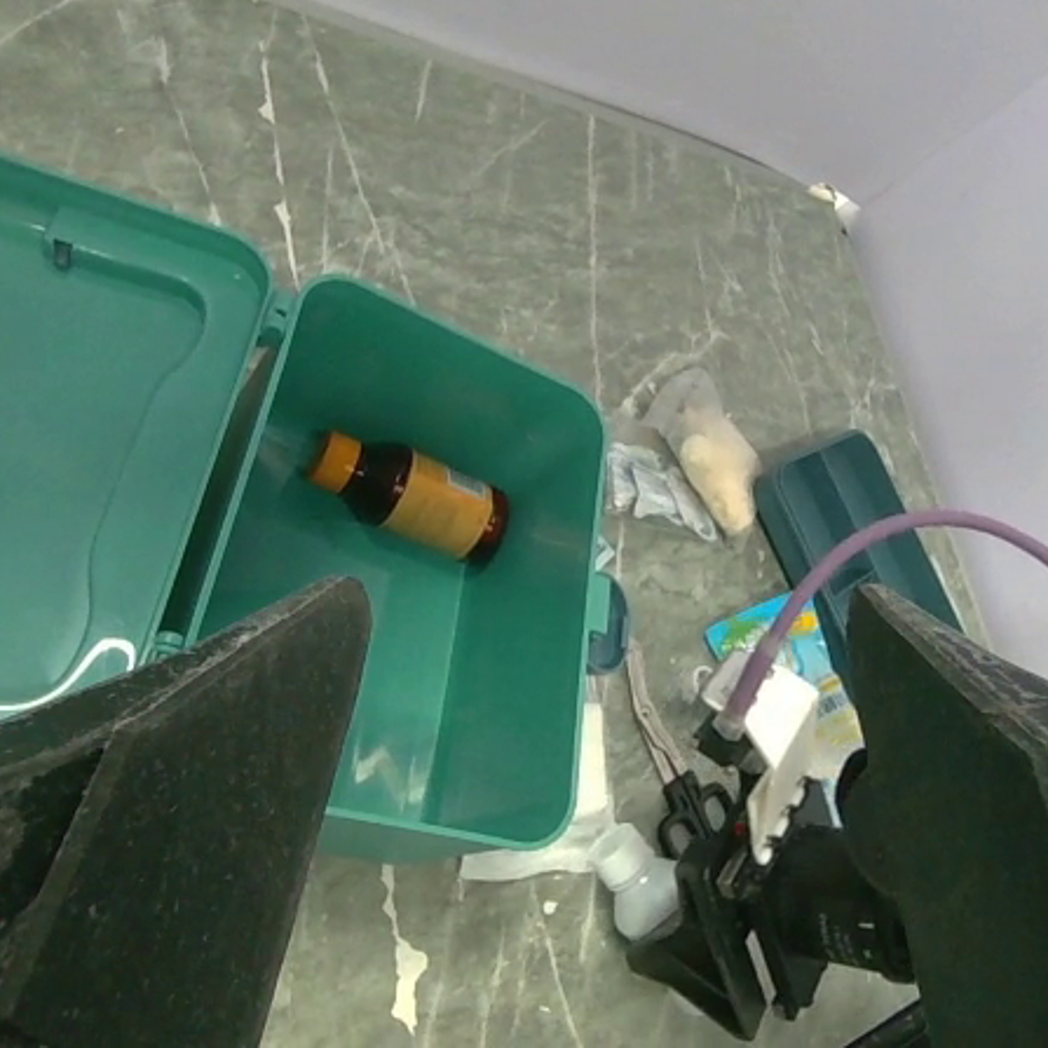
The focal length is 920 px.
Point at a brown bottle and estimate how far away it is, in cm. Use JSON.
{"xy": [395, 486], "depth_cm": 46.0}
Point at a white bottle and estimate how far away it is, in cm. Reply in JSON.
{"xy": [638, 878], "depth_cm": 48.7}
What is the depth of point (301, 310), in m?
0.385
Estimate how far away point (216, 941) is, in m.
0.099
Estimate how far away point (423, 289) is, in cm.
57.6
